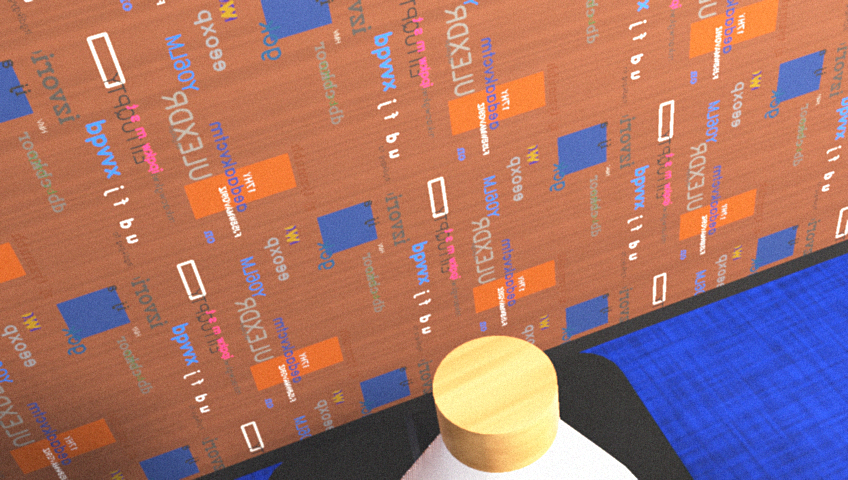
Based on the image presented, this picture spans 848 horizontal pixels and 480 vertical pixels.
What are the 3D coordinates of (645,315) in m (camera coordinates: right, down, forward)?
(0.103, 0.035, 0.508)

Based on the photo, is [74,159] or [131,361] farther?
[131,361]

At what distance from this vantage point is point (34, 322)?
1.269 feet

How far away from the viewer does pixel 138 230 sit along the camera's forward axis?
377 mm

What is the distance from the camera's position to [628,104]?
41.9 centimetres

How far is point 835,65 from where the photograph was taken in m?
0.45

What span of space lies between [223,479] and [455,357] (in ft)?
0.79

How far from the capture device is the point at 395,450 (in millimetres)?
618

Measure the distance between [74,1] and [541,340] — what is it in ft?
0.85

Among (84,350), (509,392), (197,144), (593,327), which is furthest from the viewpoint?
(593,327)

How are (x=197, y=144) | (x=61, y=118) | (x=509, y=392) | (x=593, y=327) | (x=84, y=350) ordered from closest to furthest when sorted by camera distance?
(x=509, y=392), (x=61, y=118), (x=197, y=144), (x=84, y=350), (x=593, y=327)

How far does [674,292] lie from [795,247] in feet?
0.21

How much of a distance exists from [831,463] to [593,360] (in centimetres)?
14.2

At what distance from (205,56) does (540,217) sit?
16.0cm

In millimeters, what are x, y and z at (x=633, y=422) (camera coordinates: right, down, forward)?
(118, 103, 612)

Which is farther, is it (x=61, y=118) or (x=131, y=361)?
(x=131, y=361)

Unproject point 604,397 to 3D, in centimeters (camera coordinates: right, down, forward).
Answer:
(10.4, 9.1, 62.7)

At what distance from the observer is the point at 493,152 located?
0.41 metres

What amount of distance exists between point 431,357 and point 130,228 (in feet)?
0.50

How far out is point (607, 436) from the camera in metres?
0.61

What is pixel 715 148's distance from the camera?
0.45 meters

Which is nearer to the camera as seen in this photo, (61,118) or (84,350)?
(61,118)

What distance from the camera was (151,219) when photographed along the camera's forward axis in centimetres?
37.6
